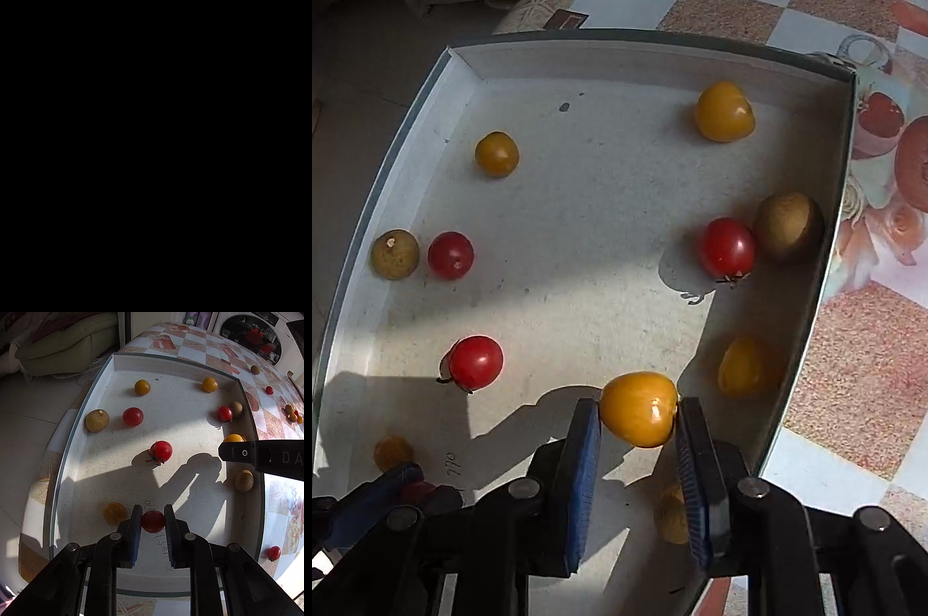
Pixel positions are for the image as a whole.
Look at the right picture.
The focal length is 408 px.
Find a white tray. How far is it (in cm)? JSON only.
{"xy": [645, 55], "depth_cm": 15.8}
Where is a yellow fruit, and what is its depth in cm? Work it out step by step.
Location: (639, 409)
Opposite edges: (599, 402), (675, 414)
Size in pixels = sqrt((675 - 599)^2 + (414 - 402)^2) = 77 px
Actual size ≈ 2.2 cm
Depth = focal length * actual size / size in pixels = 408 * 2.2 / 77 = 11.7 cm
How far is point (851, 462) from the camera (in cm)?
13.1
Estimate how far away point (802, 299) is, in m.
0.143
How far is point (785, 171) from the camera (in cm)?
15.3
